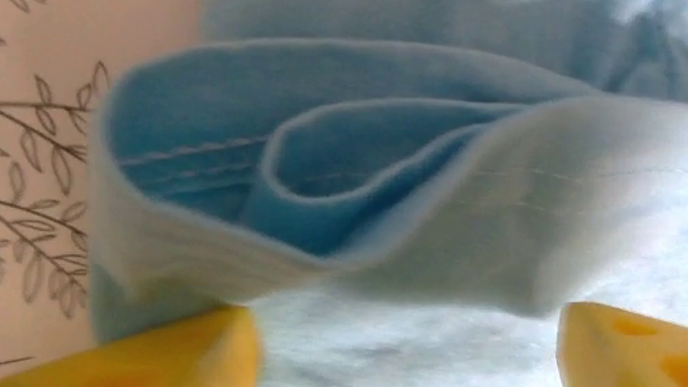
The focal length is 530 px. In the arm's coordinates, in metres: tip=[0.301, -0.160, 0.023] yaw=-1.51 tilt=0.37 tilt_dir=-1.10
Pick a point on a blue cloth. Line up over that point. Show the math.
Blue cloth: at (554, 10)
Where the gripper would land: (392, 302)
Error right in the picture ≈ 0.031 m
Error up in the picture ≈ 0.052 m
Picture right, in the arm's axes = (cos(yaw), sin(yaw)) = (cos(-1.51), sin(-1.51)) = (0.061, -0.998)
Picture up, in the arm's axes = (-sin(yaw), cos(yaw)) = (0.998, 0.061)
Move = error right · picture right + error up · picture up = 0.031 · (0.061, -0.998) + 0.052 · (0.998, 0.061) = (0.054, -0.028) m
Goal = tip + move = (0.301, -0.160) + (0.054, -0.028) = (0.355, -0.188) m
Distance to move = √(0.054² + (-0.028)²) = 0.061 m
Lined up already (within 0.02 m)? 0.061 ≥ 0.02, so no
